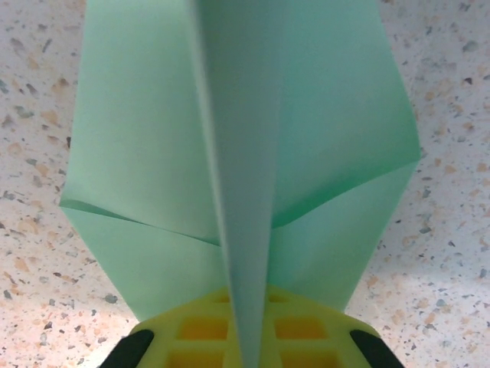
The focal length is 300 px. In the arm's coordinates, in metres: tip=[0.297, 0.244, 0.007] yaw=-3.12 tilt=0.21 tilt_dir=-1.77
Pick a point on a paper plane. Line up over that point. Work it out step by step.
Paper plane: at (246, 153)
Going straight down, the gripper lands at: (250, 297)
Error right in the picture ≈ -0.001 m
Error up in the picture ≈ 0.045 m
Picture right, in the arm's axes = (cos(yaw), sin(yaw)) = (cos(-3.12), sin(-3.12)) = (-1.000, -0.022)
Picture up, in the arm's axes = (-sin(yaw), cos(yaw)) = (0.022, -1.000)
Move = error right · picture right + error up · picture up = -0.001 · (-1.000, -0.022) + 0.045 · (0.022, -1.000) = (0.002, -0.045) m
Goal = tip + move = (0.297, 0.244) + (0.002, -0.045) = (0.299, 0.199) m
Length of the move = √(0.002² + (-0.045)²) = 0.045 m
Lined up to begin with (within 0.02 m)? 0.045 ≥ 0.02, so no
